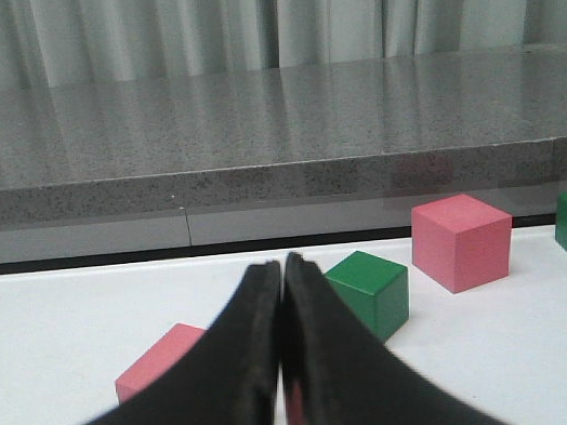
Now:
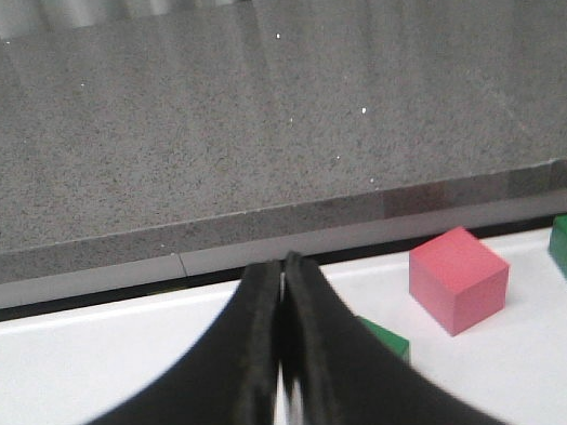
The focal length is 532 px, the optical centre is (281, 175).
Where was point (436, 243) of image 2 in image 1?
[438, 203]
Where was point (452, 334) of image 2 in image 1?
[453, 292]
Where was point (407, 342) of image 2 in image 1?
[406, 268]
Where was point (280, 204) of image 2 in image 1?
[290, 162]
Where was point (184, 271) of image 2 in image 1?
[189, 240]
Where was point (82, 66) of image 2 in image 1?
[120, 97]
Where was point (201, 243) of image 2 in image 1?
[210, 199]
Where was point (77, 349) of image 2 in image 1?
[73, 294]
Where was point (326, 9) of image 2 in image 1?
[346, 70]
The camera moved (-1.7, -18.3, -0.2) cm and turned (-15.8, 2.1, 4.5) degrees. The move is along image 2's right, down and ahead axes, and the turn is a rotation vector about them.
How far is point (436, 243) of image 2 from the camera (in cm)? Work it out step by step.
Match in image 1: (438, 203)
Lens distortion: small
With the camera's turn undone = (438, 203) rotated by (15.8, -2.1, -4.5) degrees = (417, 43)
Parallax in y = 43 - 243 = -200 px
Pixels from centre = 43 - 175 = -132 px
Depth = (focal length * move down - pixels from centre * move ahead) / parallax = (532 * (-18.3) - (-132) * (-0.2)) / (-200) = (-9735.6 - 26.4) / (-200) = -9762 / (-200) = 48.8 cm
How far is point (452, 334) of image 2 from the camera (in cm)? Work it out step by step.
Match in image 1: (453, 292)
Lens distortion: small
With the camera's turn undone = (453, 292) rotated by (15.8, -2.1, -4.5) degrees = (431, 130)
Parallax in y = 130 - 334 = -204 px
Pixels from centre = 130 - 175 = -45 px
Depth = (focal length * move down - pixels from centre * move ahead) / parallax = (532 * (-18.3) - (-45) * (-0.2)) / (-204) = (-9735.6 - 9) / (-204) = -9744.6 / (-204) = 47.8 cm
